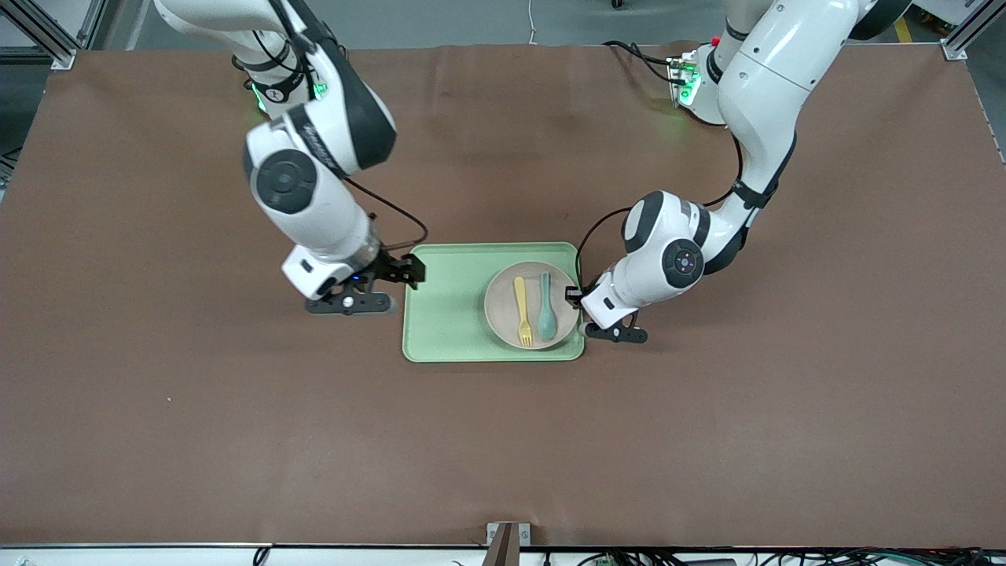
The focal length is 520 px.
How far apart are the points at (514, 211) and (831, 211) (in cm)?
73.1
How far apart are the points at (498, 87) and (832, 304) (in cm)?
93.4
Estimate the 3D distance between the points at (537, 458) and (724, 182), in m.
0.77
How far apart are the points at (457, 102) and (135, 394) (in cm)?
97.3
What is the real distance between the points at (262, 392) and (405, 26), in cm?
205.9
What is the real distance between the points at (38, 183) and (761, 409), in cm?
173.2
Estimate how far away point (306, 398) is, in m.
1.07
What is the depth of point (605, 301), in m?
0.85
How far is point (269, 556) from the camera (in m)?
0.97
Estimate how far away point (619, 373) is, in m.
1.07
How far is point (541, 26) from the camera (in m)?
2.48
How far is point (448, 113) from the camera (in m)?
1.30
